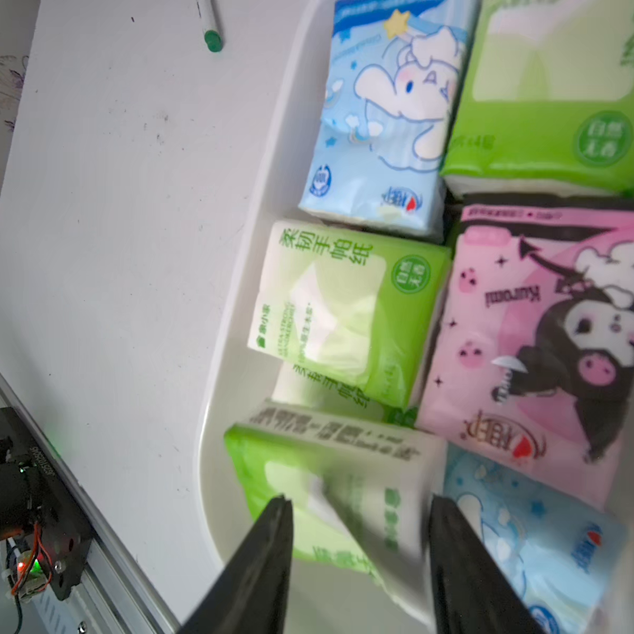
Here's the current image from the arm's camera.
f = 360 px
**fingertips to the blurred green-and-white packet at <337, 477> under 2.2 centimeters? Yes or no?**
yes

